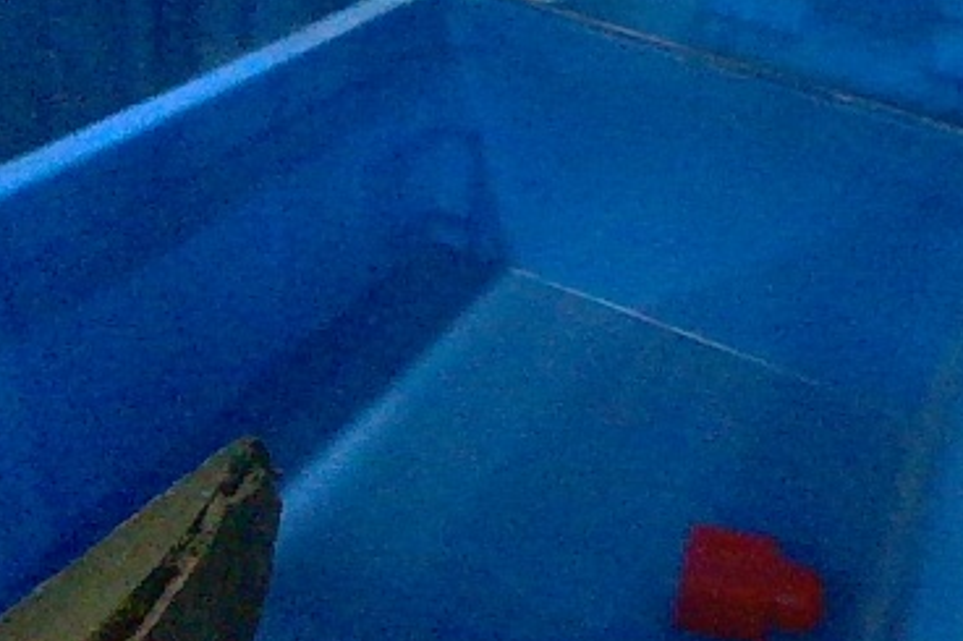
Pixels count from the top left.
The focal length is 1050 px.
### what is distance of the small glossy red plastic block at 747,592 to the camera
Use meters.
Looks like 0.415 m.

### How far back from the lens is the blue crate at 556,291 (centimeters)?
Somewhere near 60.8 cm.

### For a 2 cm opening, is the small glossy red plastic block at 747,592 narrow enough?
no

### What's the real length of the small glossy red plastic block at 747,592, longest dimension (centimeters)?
Roughly 5.9 cm at its longest.

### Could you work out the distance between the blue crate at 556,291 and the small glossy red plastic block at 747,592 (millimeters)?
approx 239 mm

